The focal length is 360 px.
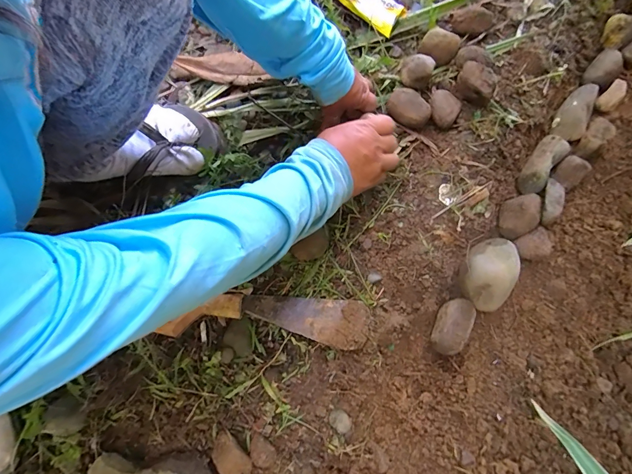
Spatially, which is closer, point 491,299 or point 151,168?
point 491,299

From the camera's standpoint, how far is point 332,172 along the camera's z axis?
1.255 ft

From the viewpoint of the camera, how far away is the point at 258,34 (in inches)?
14.49

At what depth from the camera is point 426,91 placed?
1.680 feet

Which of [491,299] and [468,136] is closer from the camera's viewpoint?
[491,299]

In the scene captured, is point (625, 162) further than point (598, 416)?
Yes

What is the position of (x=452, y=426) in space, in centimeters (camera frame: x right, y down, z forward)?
(16.9, 23.4, 43.1)

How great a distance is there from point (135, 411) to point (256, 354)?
0.16 metres

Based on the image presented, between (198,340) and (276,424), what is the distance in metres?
0.14

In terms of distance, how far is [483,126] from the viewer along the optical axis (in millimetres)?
496

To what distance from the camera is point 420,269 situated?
1.528 feet

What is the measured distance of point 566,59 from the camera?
0.51 metres

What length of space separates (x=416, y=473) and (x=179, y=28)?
20.02 inches

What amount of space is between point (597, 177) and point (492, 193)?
6.38 inches

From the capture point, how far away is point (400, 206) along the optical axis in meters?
0.49

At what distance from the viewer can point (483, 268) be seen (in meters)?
0.43

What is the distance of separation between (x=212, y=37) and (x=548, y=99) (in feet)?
1.67

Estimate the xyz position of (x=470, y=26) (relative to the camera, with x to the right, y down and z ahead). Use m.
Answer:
(0.228, -0.310, 0.512)

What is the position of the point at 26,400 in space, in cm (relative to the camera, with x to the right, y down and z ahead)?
(-14.7, 8.3, 19.1)

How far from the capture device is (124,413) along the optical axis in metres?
0.45

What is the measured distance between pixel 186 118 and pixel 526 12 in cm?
53.5
